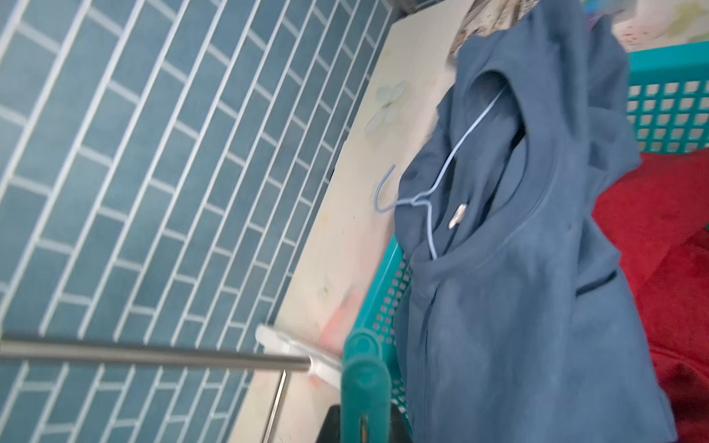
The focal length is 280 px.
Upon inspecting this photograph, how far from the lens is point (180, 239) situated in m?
0.463

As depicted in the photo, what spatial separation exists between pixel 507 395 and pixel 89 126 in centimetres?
52.7

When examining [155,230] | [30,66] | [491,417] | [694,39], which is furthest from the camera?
[155,230]

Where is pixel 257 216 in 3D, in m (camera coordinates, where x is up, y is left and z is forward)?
(0.006, 0.186, 0.548)

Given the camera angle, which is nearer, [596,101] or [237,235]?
[596,101]

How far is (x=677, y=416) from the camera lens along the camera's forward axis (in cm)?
13.8

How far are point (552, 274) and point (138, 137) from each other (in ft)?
1.675

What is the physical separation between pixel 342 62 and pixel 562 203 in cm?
58.0

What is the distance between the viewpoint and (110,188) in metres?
0.399

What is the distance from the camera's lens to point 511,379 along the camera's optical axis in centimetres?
15.2

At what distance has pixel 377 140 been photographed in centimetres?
56.7

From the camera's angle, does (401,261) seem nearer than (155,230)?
Yes

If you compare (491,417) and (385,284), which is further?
(385,284)

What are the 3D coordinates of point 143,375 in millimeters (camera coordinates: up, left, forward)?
(-235, 341, 446)

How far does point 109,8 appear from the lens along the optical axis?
0.389 metres

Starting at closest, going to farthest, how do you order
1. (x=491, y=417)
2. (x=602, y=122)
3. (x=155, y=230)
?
(x=491, y=417) → (x=602, y=122) → (x=155, y=230)

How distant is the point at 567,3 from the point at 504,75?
76 millimetres

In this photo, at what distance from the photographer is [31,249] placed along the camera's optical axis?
13.81 inches

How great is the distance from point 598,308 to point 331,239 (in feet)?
1.442

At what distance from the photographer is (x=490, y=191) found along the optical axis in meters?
0.215

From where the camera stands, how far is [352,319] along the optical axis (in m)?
0.441

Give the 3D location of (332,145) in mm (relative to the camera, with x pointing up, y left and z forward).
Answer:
(154, 49, 647)

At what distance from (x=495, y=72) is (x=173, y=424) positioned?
672 mm
